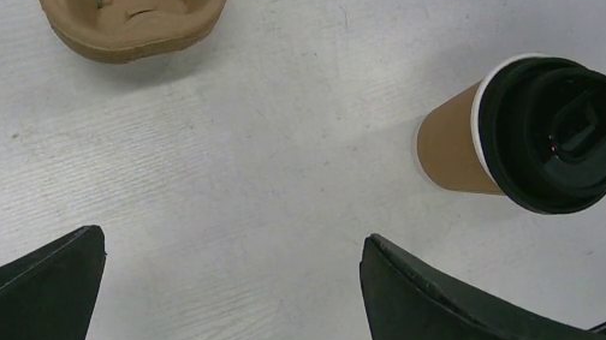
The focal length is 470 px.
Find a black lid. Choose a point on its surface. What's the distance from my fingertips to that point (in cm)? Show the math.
Where the fingertips would meet: pixel (230, 241), depth ≈ 14.9 cm
Black lid: pixel (535, 115), depth ≈ 24.9 cm
Forward = object depth − fingertip depth = 24.9 − 14.9 = 10.0 cm
Right of the fingertips ≈ 15.9 cm
Down from the fingertips ≈ -5.5 cm
Total distance = √(forward² + right² + down²) = √(10.0² + 15.9² + (-5.5)²) = 19.6 cm
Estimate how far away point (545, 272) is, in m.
0.370
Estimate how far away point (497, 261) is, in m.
0.363
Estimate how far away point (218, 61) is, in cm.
33.2
